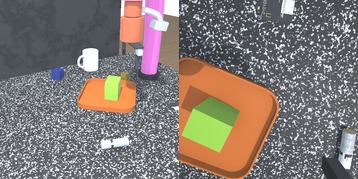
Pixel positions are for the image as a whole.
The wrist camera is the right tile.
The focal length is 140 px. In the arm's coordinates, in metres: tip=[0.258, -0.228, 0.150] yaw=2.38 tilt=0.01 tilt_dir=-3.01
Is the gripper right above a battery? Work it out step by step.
Battery: pixel (347, 147)
Spot straight below the gripper: (256, 100)
Gap right in the picture ≈ 0.164 m
Gap up in the picture ≈ -0.078 m
Picture right, in the arm's axes = (cos(yaw), sin(yaw)) = (cos(2.38), sin(2.38)) = (-0.724, 0.690)
Picture up, in the arm's axes = (-sin(yaw), cos(yaw)) = (-0.690, -0.724)
Move = gap right × picture right + gap up × picture up = 0.164 × (-0.724, 0.690) + (-0.078) × (-0.690, -0.724) = (-0.065, 0.170) m
Target = tip + move = (0.258, -0.228) + (-0.065, 0.170) = (0.193, -0.058) m
Length of the move = √((-0.065)² + 0.170²) = 0.182 m
Lined up (within 0.02 m)? 0.182 ≥ 0.02, so no
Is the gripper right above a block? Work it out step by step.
Block: pixel (211, 123)
Spot straight below the gripper: (256, 100)
Gap right in the picture ≈ -0.060 m
Gap up in the picture ≈ -0.018 m
Picture right, in the arm's axes = (cos(yaw), sin(yaw)) = (cos(2.38), sin(2.38)) = (-0.724, 0.690)
Picture up, in the arm's axes = (-sin(yaw), cos(yaw)) = (-0.690, -0.724)
Move = gap right × picture right + gap up × picture up = -0.060 × (-0.724, 0.690) + (-0.018) × (-0.690, -0.724) = (0.056, -0.028) m
Target = tip + move = (0.258, -0.228) + (0.056, -0.028) = (0.314, -0.256) m
Length of the move = √(0.056² + (-0.028)²) = 0.063 m
Lined up (within 0.02 m)? 0.063 ≥ 0.02, so no
